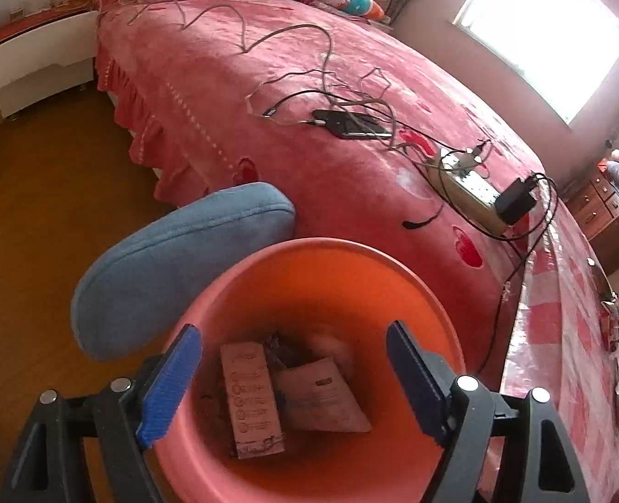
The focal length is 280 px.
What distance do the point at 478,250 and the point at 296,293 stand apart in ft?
0.80

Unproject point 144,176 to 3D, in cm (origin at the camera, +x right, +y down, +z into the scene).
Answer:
(-50.3, -23.4, 74.2)

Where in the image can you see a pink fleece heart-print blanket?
(297, 103)

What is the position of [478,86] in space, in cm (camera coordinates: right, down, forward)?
(157.6, -150.1, 192.9)

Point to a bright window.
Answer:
(541,29)

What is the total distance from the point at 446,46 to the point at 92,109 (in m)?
2.79

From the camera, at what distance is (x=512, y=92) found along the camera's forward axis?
1737 millimetres

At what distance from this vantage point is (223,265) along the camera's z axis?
23.4 centimetres

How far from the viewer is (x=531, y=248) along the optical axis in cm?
28.8

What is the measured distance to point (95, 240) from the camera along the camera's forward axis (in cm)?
59.2

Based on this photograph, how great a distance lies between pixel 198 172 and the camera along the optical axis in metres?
0.43

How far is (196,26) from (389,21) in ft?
8.57

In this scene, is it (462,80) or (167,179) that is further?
(462,80)

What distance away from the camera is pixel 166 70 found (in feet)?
1.38

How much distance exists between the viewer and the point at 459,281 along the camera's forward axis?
27.7 centimetres

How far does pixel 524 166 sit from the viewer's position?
0.74m

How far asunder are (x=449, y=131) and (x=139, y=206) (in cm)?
84.7

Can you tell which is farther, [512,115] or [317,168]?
[512,115]

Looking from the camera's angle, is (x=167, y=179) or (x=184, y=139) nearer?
(x=184, y=139)
